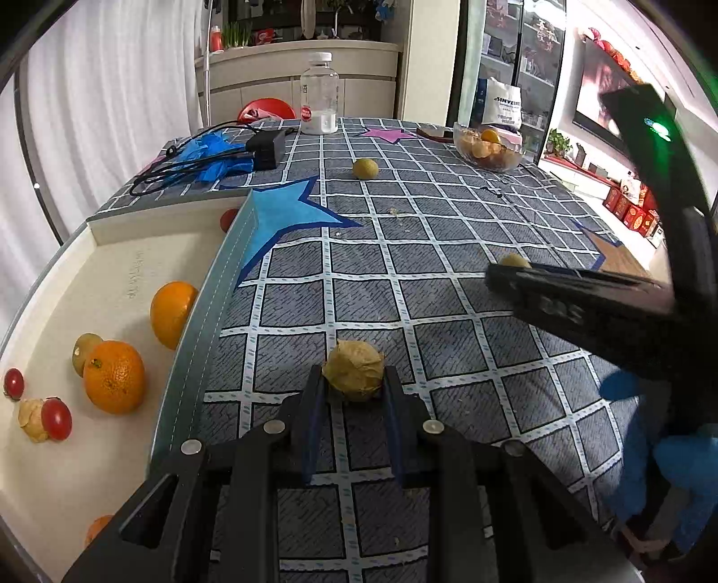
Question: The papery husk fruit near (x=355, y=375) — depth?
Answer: Its depth is about 107 mm.

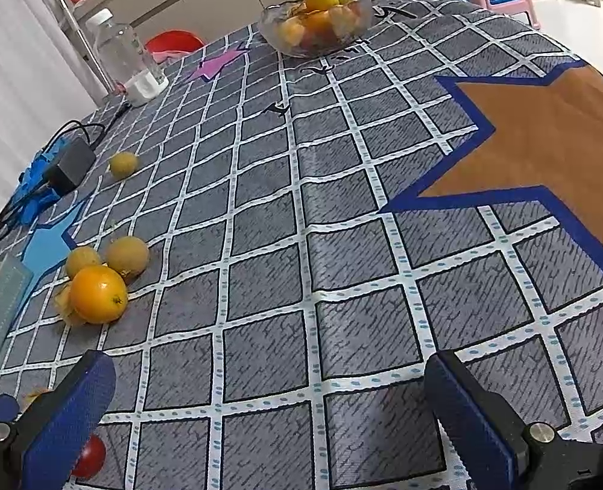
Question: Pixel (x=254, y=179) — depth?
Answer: Its depth is about 230 mm.

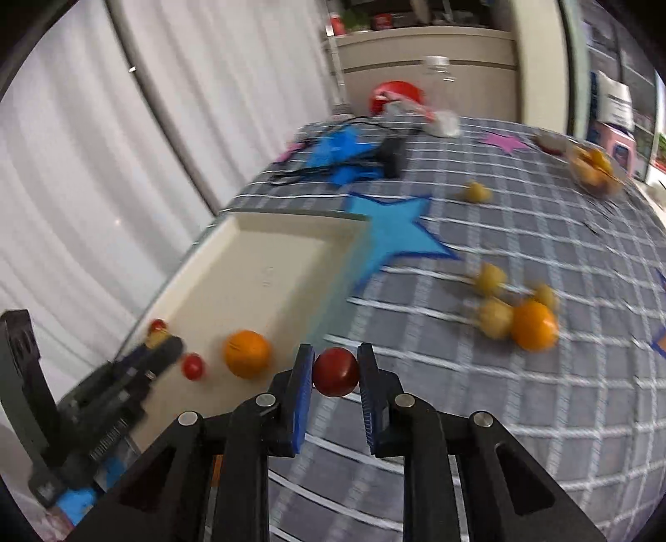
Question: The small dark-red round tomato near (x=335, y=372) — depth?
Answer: Its depth is about 104 mm.

